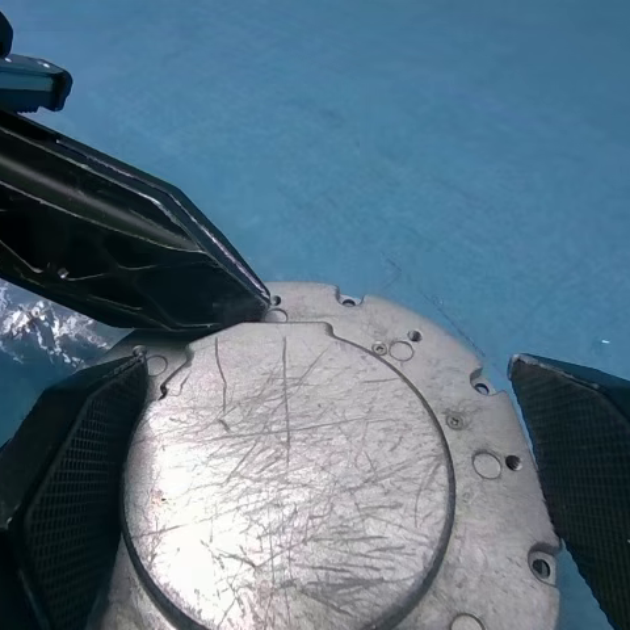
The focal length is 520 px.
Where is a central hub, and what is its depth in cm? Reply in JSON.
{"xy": [289, 479], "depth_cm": 8.4}
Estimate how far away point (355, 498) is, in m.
0.081
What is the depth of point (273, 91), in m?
0.234
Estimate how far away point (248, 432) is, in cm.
9.0
